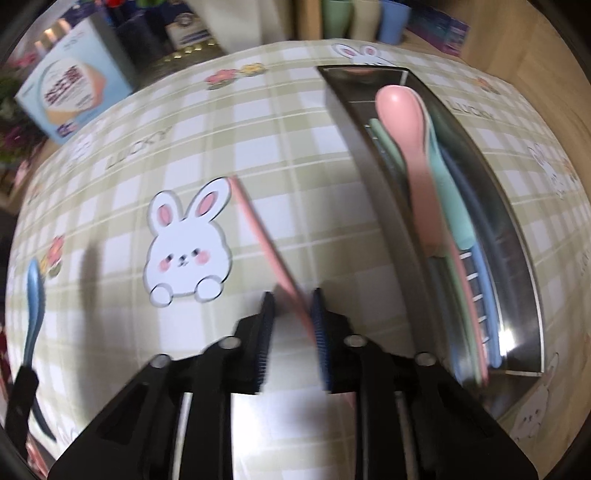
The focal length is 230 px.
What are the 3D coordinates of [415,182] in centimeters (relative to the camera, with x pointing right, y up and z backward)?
(7.7, 3.9, -12.3)

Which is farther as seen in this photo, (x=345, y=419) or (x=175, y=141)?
(x=175, y=141)

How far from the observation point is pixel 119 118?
228mm

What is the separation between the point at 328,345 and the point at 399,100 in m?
0.188

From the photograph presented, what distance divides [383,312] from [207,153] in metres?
0.179

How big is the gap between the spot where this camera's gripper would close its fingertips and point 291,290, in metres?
0.011

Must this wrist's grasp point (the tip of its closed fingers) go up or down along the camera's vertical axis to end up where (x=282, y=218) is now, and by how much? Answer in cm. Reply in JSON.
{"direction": "up", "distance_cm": 5.4}

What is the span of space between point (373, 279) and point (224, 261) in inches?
3.63

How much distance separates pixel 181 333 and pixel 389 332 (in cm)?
12.7

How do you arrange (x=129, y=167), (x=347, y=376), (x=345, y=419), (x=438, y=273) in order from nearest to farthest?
(x=347, y=376)
(x=345, y=419)
(x=438, y=273)
(x=129, y=167)

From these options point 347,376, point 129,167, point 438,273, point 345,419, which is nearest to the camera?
point 347,376

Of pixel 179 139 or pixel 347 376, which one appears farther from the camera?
pixel 179 139

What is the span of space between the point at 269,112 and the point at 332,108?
0.198 ft

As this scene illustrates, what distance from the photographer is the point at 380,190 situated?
0.116 meters

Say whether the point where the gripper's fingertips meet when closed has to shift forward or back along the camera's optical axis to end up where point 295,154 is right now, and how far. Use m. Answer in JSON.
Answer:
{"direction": "forward", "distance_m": 0.035}

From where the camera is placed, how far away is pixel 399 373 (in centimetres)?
6.4

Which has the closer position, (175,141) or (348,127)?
(348,127)

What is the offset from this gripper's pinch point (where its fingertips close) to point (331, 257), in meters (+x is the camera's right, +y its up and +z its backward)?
(0.022, 0.029, -0.006)

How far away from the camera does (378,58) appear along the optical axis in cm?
22.5

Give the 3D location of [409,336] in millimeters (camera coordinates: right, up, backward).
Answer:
(69, -54, -115)

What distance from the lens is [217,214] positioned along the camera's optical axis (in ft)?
0.497

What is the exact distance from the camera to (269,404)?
0.108m

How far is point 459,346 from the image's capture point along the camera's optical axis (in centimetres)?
10.6

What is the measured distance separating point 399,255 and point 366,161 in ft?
0.187

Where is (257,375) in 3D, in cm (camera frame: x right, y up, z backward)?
(-1.1, -4.3, -6.6)

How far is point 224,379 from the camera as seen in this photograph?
6.0 cm

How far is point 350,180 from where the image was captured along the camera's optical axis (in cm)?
15.3
